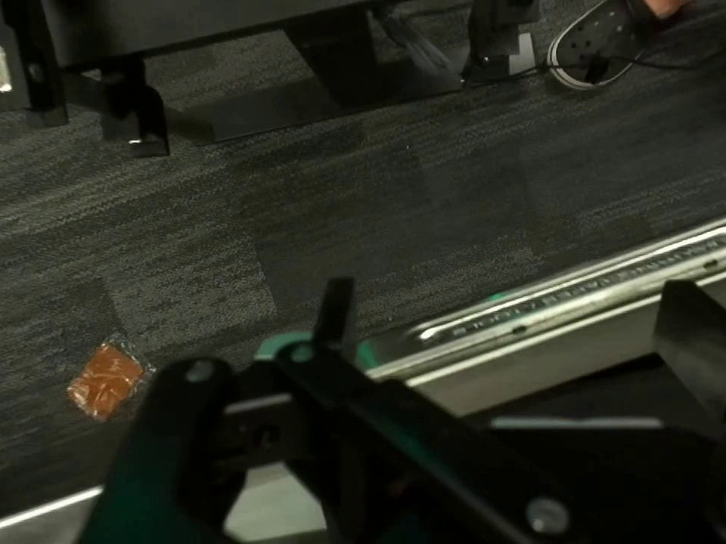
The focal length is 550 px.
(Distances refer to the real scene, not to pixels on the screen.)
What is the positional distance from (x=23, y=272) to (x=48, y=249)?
65 mm

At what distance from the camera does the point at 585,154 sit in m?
0.967

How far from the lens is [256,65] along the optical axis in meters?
1.002

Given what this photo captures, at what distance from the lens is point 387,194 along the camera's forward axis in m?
1.009

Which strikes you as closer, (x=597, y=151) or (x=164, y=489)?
(x=164, y=489)

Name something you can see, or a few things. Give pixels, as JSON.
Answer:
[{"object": "handle", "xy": [587, 278]}]

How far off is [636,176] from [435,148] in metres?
0.364

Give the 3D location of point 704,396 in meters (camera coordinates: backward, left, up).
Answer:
(-0.131, -0.084, -0.031)

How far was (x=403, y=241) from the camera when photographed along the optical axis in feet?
3.330

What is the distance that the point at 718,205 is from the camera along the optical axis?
37.53 inches

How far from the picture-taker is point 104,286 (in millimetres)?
1076

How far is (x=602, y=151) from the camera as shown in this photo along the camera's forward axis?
3.163ft

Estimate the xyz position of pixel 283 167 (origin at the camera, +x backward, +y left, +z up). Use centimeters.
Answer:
(-102.1, 14.1, 19.0)

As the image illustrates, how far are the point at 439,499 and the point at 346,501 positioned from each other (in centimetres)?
3.0

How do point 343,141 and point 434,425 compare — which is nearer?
point 434,425

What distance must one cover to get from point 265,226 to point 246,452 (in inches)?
37.07

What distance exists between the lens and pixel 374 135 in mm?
1000
